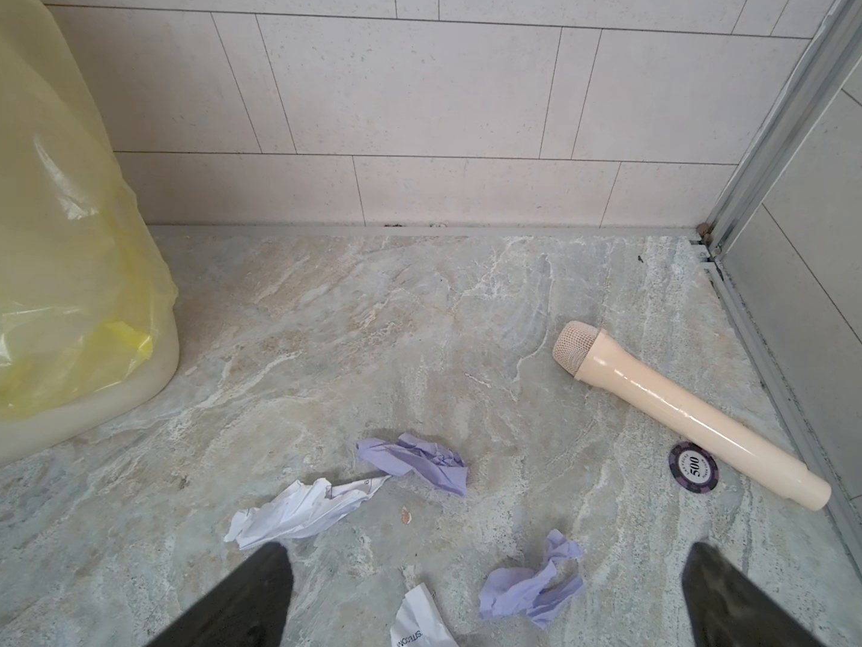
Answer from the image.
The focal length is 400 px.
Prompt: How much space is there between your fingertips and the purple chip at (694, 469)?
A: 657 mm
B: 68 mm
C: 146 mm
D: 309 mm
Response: D

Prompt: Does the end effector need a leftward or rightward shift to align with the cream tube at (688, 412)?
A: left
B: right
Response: B

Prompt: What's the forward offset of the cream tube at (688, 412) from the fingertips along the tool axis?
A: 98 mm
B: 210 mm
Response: B

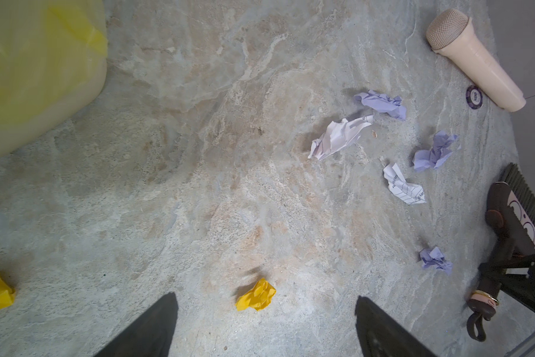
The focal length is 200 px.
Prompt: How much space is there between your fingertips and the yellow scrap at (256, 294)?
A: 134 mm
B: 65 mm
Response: A

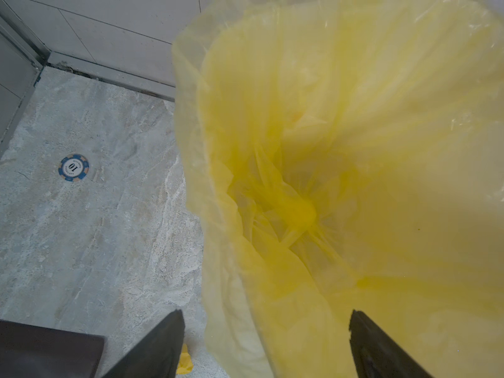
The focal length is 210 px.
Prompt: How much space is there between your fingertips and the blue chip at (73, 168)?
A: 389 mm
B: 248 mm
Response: A

